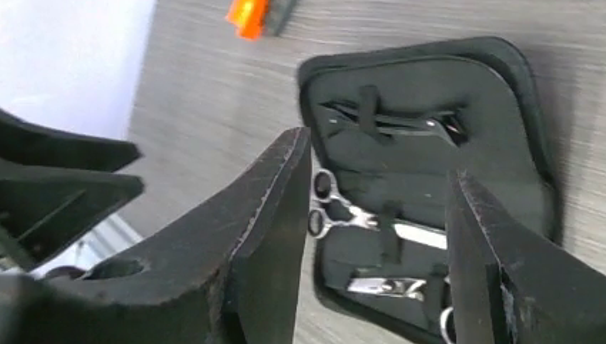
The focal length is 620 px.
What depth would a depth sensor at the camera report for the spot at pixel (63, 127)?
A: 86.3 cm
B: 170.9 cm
A: 86.3 cm
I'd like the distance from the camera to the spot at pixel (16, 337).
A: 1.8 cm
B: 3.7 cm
B: 3.7 cm
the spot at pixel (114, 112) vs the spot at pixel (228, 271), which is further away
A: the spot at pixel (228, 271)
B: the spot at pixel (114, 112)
B: the spot at pixel (114, 112)
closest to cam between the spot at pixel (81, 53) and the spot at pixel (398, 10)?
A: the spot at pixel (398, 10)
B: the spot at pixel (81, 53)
A: the spot at pixel (398, 10)
